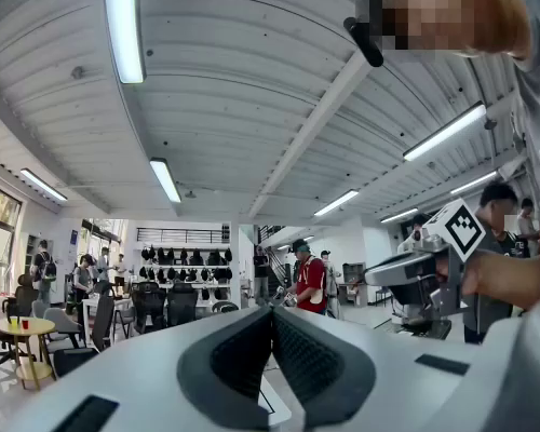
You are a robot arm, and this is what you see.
* **the spot at x=355, y=202 depth from viewpoint:** 394 cm
* **the spot at x=154, y=121–the spot at x=232, y=167 distance:** 131 cm
* **the spot at x=154, y=121 depth (from camera):** 153 cm
* **the spot at x=220, y=250 ↔ the spot at x=225, y=161 distance:** 212 cm
